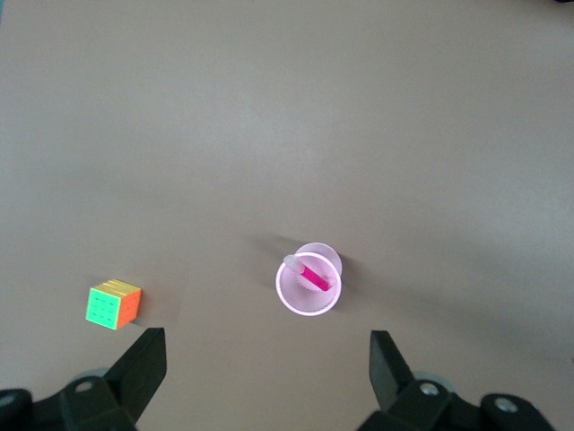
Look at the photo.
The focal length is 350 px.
Can you estimate how wide the multicoloured puzzle cube actually is?
=> 82 mm
Next, the distance between the multicoloured puzzle cube located at (114,300) and the pink marker located at (291,260).
=> 329 mm
